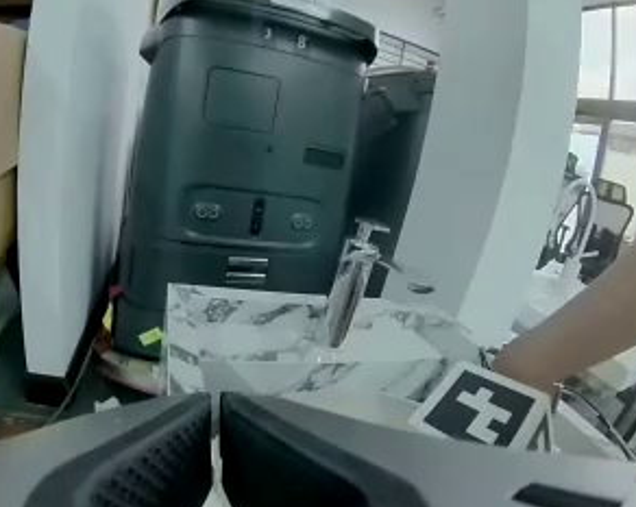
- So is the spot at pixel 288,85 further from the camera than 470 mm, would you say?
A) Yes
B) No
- A) Yes
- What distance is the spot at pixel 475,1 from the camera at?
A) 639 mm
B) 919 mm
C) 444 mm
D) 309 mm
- A) 639 mm
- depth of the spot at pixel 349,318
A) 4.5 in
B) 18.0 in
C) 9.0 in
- B) 18.0 in
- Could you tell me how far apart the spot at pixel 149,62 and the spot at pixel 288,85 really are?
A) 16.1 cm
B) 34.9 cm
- B) 34.9 cm
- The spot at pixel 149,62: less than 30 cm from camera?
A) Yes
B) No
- B) No
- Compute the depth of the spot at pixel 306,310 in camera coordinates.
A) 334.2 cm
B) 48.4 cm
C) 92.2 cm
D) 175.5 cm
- B) 48.4 cm
